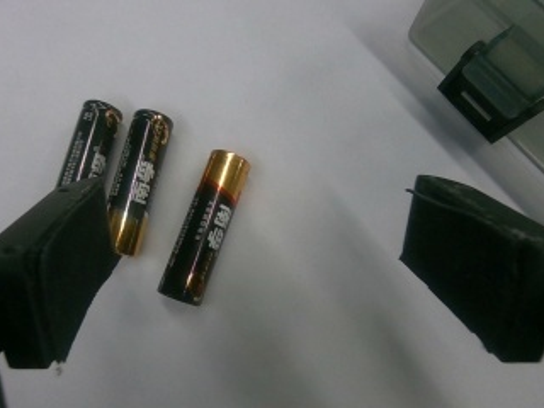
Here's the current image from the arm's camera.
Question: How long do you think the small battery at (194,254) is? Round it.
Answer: 5 cm

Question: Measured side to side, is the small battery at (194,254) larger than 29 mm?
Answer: no

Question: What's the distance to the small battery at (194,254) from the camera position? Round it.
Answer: 11 cm

